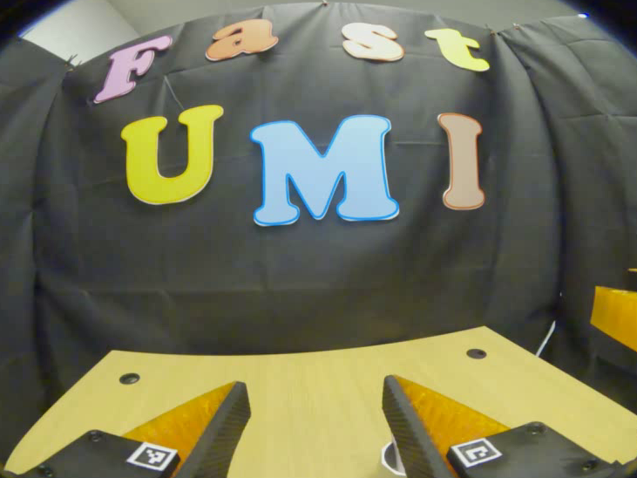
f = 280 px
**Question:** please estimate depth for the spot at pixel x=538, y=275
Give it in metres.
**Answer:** 0.645 m

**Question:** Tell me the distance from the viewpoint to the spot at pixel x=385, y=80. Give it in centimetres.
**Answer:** 64.1 cm

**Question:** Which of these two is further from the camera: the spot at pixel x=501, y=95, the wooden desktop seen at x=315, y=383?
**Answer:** The spot at pixel x=501, y=95

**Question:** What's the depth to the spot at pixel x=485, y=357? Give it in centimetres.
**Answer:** 57.5 cm

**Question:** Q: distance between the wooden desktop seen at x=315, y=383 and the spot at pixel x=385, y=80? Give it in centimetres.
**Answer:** 89.2 cm

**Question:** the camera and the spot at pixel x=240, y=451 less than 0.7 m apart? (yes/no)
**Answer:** Yes

